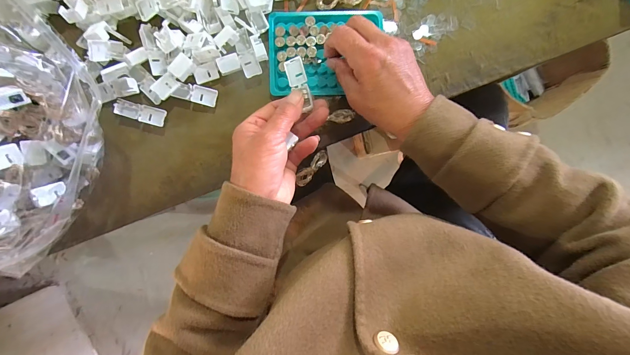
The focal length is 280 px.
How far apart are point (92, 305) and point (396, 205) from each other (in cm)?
118.4

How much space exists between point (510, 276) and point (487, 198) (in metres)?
0.100

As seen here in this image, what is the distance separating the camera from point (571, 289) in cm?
15.7

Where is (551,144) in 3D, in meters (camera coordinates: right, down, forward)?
(0.861, -0.119, 1.020)

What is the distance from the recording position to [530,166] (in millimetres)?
245

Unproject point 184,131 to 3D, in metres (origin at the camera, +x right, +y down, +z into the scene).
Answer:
(-0.152, -0.054, 0.326)

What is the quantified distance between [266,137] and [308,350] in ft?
0.543

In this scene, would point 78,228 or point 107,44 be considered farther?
point 78,228

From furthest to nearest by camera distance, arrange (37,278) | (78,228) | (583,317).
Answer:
1. (37,278)
2. (78,228)
3. (583,317)

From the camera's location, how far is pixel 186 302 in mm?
239

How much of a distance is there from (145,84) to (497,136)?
36.5 cm

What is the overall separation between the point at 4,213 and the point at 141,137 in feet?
0.433

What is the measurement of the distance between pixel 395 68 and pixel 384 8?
121 mm

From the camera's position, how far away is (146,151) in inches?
12.72

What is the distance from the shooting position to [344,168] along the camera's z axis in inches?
40.47

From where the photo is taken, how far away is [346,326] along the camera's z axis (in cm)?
19.5

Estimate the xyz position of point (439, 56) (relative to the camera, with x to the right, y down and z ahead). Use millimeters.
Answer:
(145, -141, 327)

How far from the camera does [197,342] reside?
0.764 ft

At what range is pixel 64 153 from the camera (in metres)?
0.266

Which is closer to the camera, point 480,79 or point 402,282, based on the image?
point 402,282

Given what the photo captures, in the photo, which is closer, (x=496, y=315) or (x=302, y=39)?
(x=496, y=315)

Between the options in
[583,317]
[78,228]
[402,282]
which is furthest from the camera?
[78,228]

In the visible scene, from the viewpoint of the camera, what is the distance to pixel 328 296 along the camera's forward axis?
0.196 m
